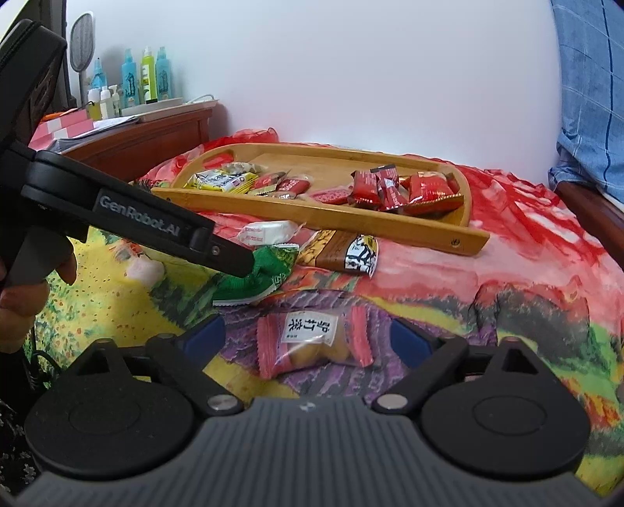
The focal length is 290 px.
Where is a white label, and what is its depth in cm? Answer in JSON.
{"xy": [304, 326], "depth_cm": 16.7}
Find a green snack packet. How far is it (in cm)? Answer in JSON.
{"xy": [273, 265], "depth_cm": 21.3}
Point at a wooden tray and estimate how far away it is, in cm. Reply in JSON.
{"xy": [330, 166], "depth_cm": 44.0}
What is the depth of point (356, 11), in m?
0.533
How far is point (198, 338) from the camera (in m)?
0.098
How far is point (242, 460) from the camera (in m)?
0.040
